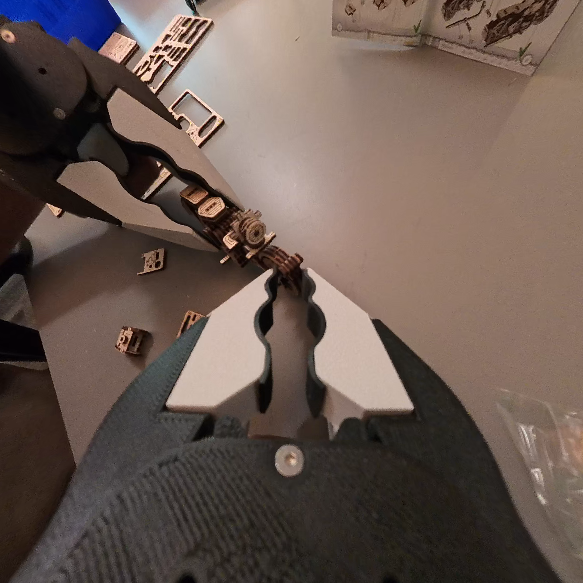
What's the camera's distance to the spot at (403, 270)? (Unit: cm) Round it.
16 centimeters
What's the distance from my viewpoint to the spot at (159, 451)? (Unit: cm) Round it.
5 centimeters
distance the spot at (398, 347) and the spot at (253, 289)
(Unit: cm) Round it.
6 centimeters
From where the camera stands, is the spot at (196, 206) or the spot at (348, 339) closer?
The spot at (348, 339)
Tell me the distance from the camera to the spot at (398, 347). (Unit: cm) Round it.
8 centimeters
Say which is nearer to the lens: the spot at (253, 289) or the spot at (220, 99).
The spot at (253, 289)
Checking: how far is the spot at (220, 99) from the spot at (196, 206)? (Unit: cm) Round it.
19 centimeters
